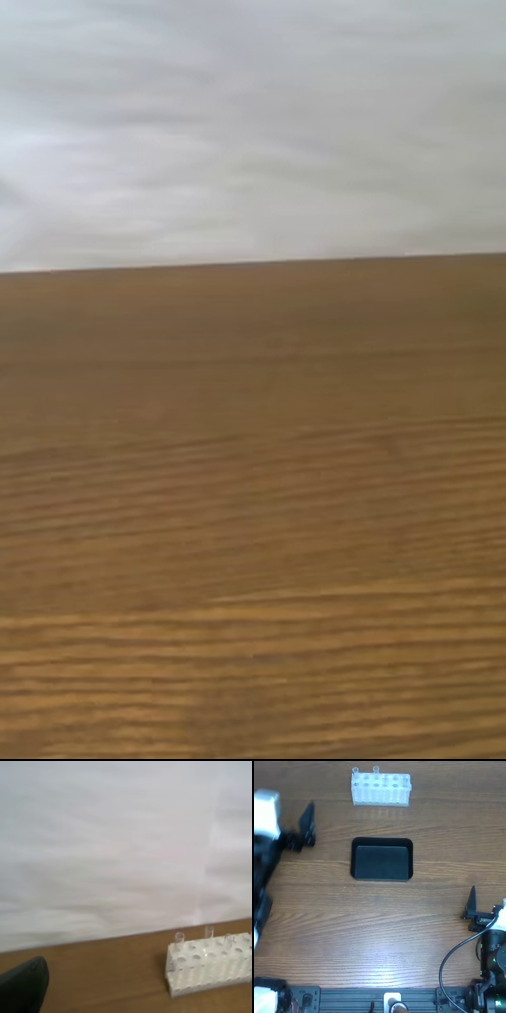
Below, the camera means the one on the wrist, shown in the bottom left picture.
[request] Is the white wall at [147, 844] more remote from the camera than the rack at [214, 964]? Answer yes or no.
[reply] Yes
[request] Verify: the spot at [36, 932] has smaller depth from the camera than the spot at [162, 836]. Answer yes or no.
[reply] No
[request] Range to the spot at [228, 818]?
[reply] 44.8 centimeters
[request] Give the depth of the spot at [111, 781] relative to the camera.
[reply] 38.7 centimeters
